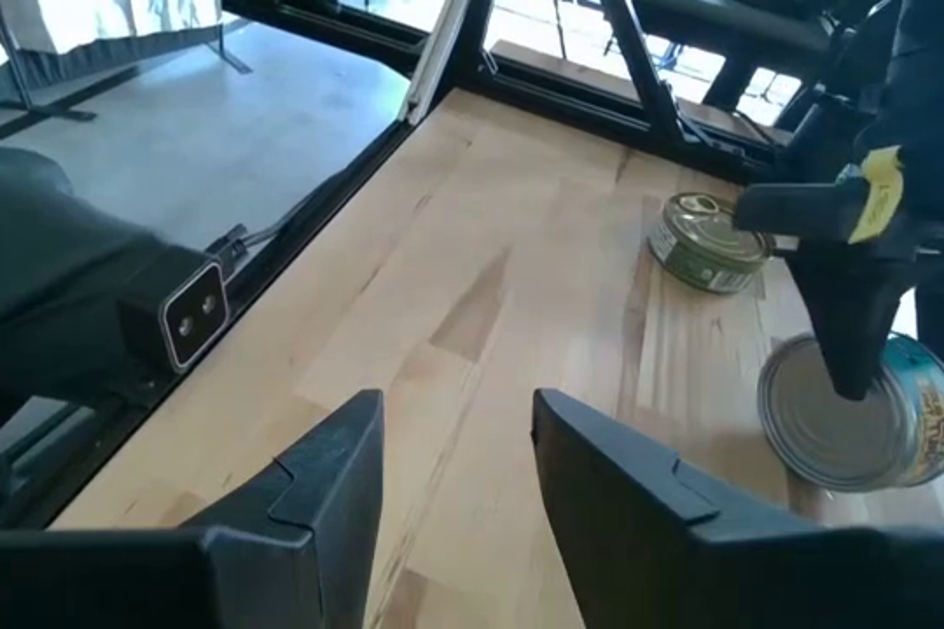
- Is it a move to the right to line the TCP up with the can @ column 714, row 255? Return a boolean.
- True
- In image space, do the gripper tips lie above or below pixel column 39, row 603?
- Above.
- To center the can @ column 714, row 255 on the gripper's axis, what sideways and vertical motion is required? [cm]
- Right by 20.2 centimeters / down by 4.5 centimeters.
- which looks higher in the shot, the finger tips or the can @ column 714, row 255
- The can @ column 714, row 255.
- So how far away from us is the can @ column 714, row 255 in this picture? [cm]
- 40.1 centimeters.
